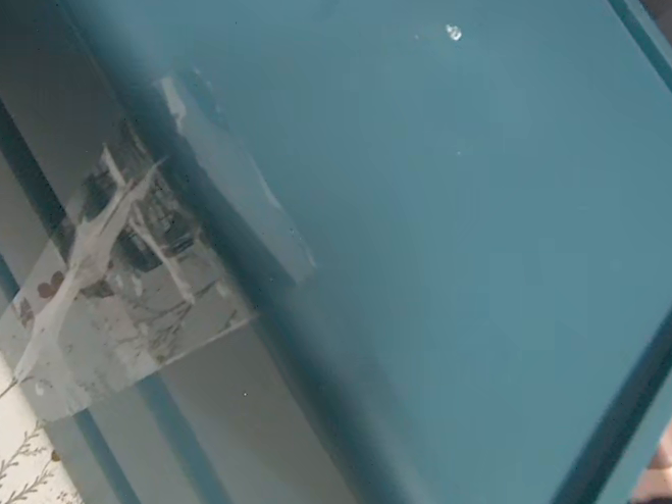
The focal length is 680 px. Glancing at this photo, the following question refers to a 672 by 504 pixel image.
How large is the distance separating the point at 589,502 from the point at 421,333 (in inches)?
1.86

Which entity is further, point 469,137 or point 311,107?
point 469,137

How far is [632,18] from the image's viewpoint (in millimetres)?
227

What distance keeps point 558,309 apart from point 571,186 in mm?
35

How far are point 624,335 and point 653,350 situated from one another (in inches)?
0.40

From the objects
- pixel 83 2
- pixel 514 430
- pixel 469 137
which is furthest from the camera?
pixel 469 137

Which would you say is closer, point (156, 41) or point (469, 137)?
point (156, 41)

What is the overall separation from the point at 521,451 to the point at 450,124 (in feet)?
0.23

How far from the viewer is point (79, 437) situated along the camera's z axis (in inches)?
10.29

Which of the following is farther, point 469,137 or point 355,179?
point 469,137

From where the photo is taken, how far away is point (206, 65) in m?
0.14

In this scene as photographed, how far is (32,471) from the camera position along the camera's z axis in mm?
299

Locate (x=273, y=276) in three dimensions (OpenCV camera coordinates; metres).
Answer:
(-0.012, 0.004, 0.134)

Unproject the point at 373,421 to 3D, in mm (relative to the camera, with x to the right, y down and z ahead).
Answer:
(6, 28, 134)

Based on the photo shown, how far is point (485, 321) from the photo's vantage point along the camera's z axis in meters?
0.16

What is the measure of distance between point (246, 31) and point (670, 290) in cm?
13.2

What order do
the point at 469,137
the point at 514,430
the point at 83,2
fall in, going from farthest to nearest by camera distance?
the point at 469,137 → the point at 514,430 → the point at 83,2

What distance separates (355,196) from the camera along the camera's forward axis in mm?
149

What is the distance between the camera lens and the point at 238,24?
0.15m

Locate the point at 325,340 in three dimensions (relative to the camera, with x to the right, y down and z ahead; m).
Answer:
(-0.002, 0.015, 0.135)

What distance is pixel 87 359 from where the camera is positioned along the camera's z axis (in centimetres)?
21.3

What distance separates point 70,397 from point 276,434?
12.8cm

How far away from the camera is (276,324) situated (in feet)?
0.44
